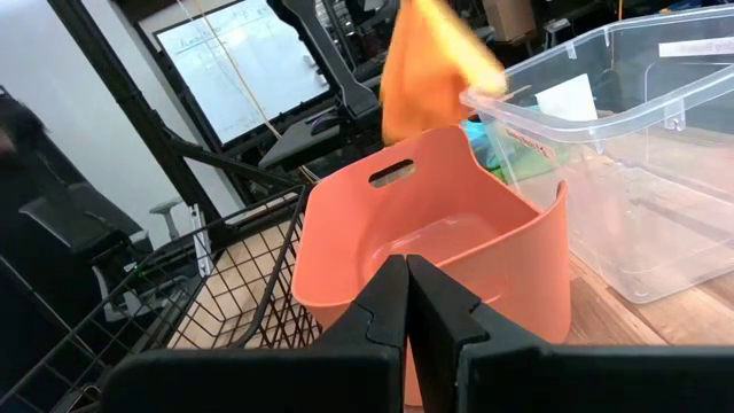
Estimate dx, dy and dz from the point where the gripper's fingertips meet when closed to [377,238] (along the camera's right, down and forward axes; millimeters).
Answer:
(-5, 19, 370)

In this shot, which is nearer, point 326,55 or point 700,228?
point 700,228

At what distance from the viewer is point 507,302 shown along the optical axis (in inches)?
9.04

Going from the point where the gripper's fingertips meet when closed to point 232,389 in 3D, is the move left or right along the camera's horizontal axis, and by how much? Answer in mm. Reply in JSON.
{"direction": "left", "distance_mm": 24}

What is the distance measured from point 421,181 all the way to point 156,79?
3307 mm

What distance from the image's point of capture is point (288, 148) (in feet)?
3.937

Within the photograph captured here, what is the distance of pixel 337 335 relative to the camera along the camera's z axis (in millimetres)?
62

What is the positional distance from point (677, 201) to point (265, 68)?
319.4 cm

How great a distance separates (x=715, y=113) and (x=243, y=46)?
3243mm

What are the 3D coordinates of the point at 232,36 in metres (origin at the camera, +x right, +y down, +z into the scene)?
(-1.112, -1.356, 2.907)

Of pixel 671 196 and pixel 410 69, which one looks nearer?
pixel 671 196

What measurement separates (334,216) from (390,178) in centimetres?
8.9

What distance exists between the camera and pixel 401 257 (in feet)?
0.339

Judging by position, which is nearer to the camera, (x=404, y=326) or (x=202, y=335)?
(x=404, y=326)

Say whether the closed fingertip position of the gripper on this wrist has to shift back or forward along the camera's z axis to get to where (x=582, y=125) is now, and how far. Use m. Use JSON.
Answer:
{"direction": "forward", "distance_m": 0.102}

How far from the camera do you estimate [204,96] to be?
3007 millimetres

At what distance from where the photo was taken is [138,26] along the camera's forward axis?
2.902 metres

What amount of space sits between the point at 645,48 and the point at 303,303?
0.392 metres

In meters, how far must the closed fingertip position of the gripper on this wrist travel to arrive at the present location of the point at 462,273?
0.112

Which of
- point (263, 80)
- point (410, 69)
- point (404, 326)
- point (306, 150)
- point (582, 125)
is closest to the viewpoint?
point (404, 326)

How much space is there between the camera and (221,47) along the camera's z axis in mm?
2919

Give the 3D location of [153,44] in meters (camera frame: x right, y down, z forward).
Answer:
(-1.765, -1.315, 2.946)

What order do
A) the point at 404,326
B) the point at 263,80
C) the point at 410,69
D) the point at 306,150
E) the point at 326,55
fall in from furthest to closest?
the point at 263,80, the point at 306,150, the point at 326,55, the point at 410,69, the point at 404,326

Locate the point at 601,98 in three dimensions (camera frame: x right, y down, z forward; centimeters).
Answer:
(25.9, -12.6, 42.0)

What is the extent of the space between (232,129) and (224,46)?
64.5cm

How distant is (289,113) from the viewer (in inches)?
124.93

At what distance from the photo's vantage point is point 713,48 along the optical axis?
0.949ft
